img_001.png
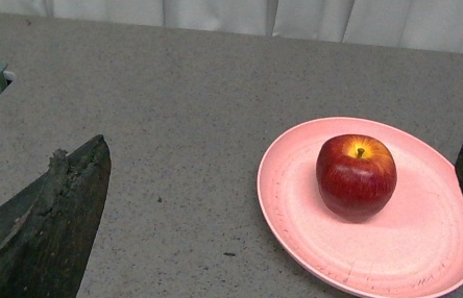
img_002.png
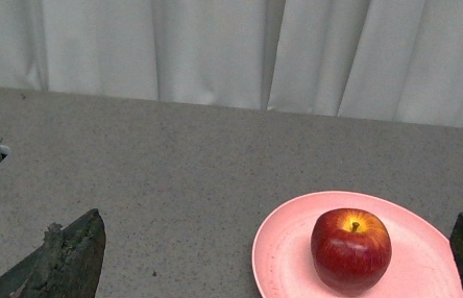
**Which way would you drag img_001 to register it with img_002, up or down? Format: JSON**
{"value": "down"}

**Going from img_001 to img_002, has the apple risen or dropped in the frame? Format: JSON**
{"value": "dropped"}

